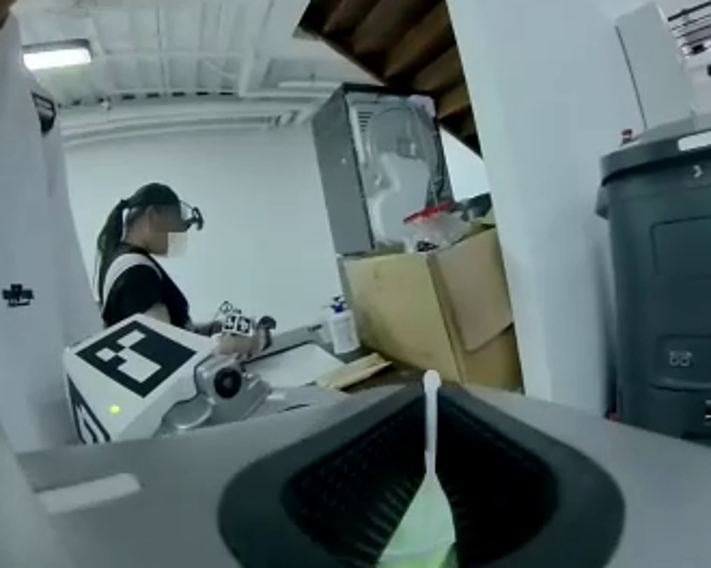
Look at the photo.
Question: Which is at a greater distance from the camera, the spot at (194,44) or the spot at (494,203)?
Answer: The more distant is the spot at (194,44).

Question: Which is at a greater distance from the camera, the spot at (561,61) or the spot at (367,16)?
Answer: The more distant is the spot at (367,16).

Question: Which is at a greater distance from the camera, the spot at (475,287) or the spot at (248,214)?
Answer: The more distant is the spot at (248,214).

Question: From the camera, how far is the spot at (356,100)?
Answer: The depth is 1.42 m.

Question: Based on this photo, what's the distance between the spot at (194,44) and the spot at (367,16)?
Answer: roughly 1.32 m

Question: Measure the spot at (356,100) to the spot at (494,203), straight line.
Answer: approx 1.02 m

